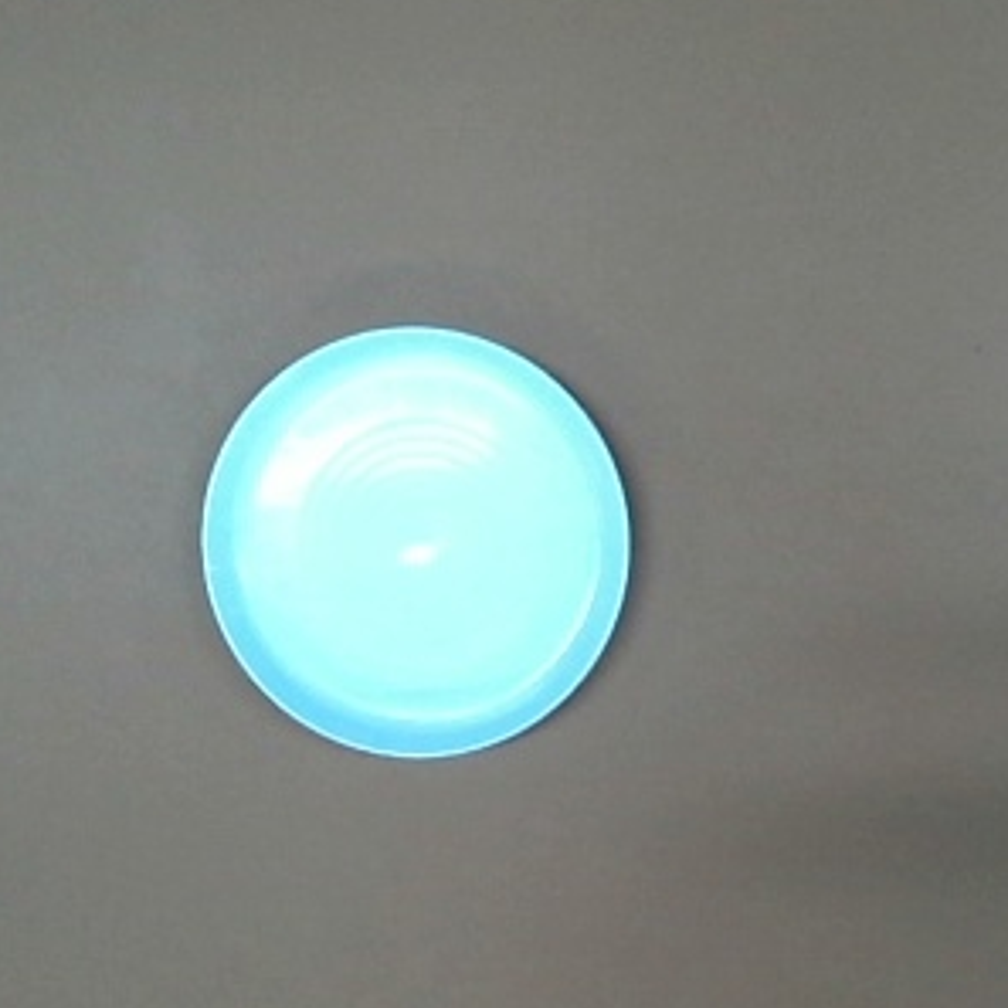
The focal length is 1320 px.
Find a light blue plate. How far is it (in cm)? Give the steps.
Pixel: (415, 534)
Edge pixels: (417, 330), (417, 755)
Apparent span = 755 - 330 = 425 px
Real span: about 18.4 cm
Distance = focal length * real span / apparent span = 1320 * 18.4 / 425 = 57.1 cm
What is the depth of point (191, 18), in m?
0.563
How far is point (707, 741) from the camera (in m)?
0.593
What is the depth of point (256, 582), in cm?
58.2
